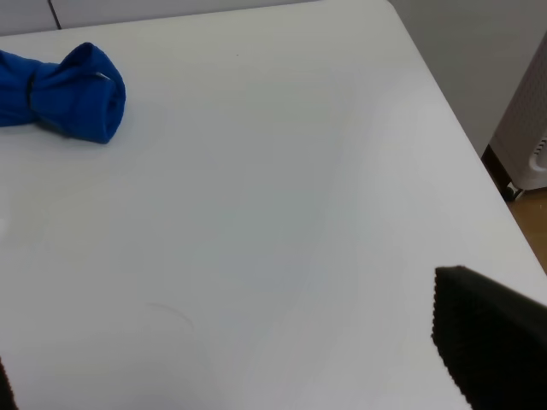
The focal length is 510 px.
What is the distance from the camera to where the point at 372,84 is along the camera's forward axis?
0.497m

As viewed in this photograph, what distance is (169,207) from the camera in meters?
0.405

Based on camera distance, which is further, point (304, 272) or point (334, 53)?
point (334, 53)

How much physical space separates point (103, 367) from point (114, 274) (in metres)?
0.068

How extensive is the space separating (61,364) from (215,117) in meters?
0.246

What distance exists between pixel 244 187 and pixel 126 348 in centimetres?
15.4

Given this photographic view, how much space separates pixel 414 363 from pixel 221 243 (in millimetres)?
157

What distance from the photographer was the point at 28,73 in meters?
0.427

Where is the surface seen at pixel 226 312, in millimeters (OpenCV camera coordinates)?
(-30, 70, 347)

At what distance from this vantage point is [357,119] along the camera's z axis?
46.7cm

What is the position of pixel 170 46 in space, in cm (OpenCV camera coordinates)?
(-10.6, -17.0, 54.3)

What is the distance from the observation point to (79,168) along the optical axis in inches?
17.09

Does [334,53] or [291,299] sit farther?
[334,53]

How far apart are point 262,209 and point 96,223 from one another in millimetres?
128

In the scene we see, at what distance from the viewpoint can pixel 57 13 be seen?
0.550m

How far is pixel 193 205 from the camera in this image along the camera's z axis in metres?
0.407

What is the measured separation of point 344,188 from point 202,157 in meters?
0.123

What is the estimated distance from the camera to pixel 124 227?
0.394 meters

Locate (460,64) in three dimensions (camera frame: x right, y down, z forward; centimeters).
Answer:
(25.0, -19.1, 68.9)

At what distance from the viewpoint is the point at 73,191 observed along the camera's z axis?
41.8cm
